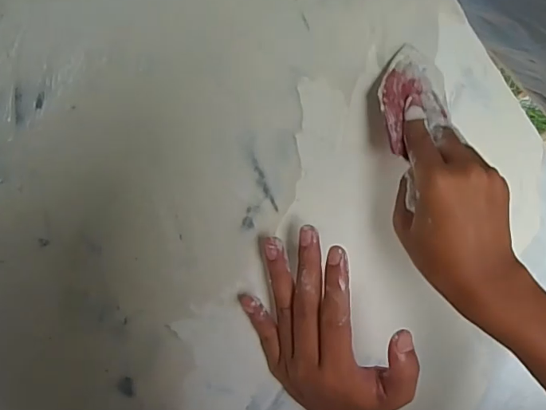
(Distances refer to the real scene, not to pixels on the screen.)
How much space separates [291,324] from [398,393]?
8.5cm

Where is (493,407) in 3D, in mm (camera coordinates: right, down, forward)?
(292, 283, 584)

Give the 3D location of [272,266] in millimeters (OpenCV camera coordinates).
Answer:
(0, 38, 314)

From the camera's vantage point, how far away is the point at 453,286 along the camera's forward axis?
0.307 m

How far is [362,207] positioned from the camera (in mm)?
375

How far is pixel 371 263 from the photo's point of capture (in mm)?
390

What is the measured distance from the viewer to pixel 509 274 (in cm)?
30.0

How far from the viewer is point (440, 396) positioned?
49.8cm

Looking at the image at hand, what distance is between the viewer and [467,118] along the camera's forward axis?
1.387ft

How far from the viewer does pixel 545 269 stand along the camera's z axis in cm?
57.8

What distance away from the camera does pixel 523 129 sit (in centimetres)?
48.3

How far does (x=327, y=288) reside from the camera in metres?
0.295

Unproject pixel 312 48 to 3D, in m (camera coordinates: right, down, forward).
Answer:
(0.021, -0.105, 0.322)
